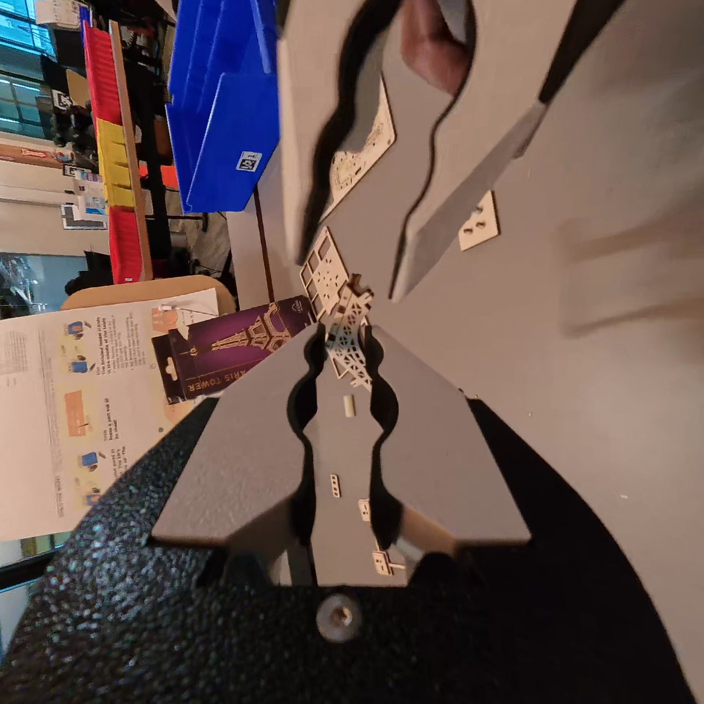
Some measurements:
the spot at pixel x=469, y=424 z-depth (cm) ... 8.8
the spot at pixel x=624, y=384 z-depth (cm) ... 20.9
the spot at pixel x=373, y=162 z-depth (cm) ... 36.6
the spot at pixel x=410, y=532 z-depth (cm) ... 6.8
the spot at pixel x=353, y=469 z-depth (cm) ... 44.5
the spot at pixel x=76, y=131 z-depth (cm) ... 197.2
